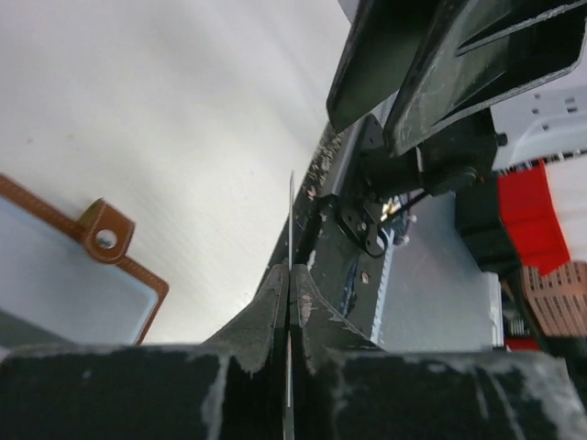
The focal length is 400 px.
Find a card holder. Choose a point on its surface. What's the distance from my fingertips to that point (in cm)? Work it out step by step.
Where the fingertips would meet: pixel (289, 271), depth ≈ 14.9 cm
Card holder: pixel (20, 215), depth ≈ 17.5 cm
Forward = object depth - fingertip depth = 17.5 - 14.9 = 2.6 cm
Right of the fingertips ≈ -12.0 cm
Down from the fingertips ≈ -2.1 cm
Distance = √(forward² + right² + down²) = √(2.6² + (-12.0)² + (-2.1)²) = 12.5 cm
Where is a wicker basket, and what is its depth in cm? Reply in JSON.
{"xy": [568, 306], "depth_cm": 103.6}
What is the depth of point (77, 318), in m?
0.185
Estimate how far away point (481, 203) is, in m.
0.679
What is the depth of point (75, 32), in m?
0.234
